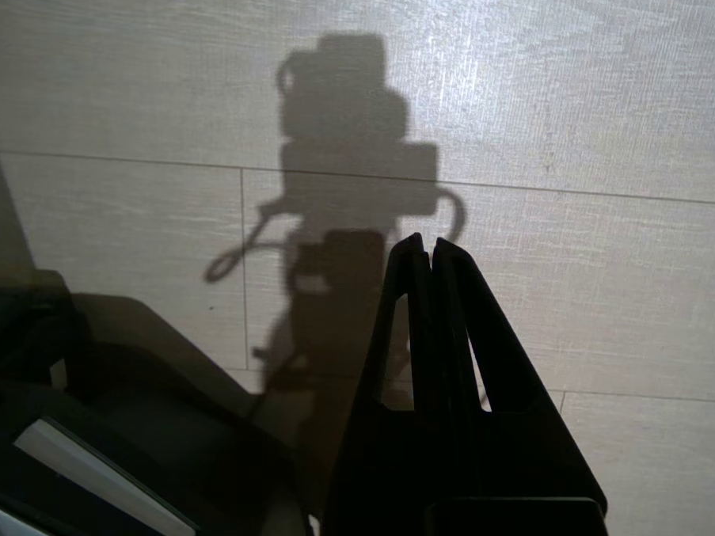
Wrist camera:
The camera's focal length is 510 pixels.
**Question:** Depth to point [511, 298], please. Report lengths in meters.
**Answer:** 0.463 m

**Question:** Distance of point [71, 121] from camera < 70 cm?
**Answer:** yes

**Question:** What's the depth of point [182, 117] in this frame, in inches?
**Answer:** 17.0 in

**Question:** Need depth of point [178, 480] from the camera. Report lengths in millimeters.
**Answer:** 339 mm

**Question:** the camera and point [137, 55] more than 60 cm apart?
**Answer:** no

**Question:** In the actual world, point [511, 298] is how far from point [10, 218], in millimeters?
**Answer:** 455 mm

